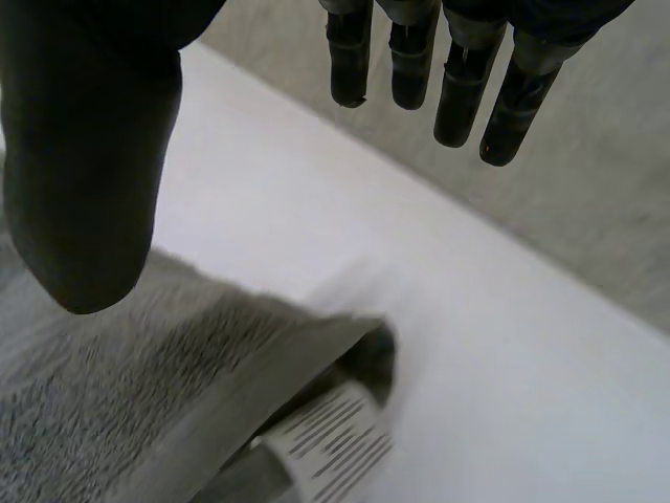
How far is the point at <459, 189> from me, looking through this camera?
Around 599mm.
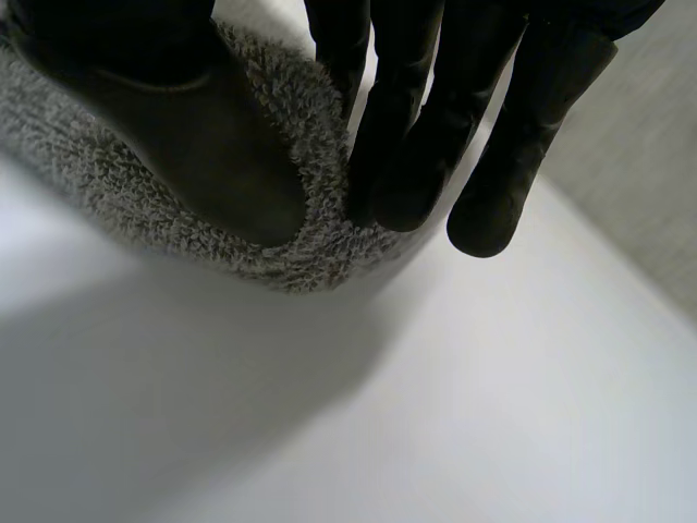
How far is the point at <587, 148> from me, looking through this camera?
Around 560mm.
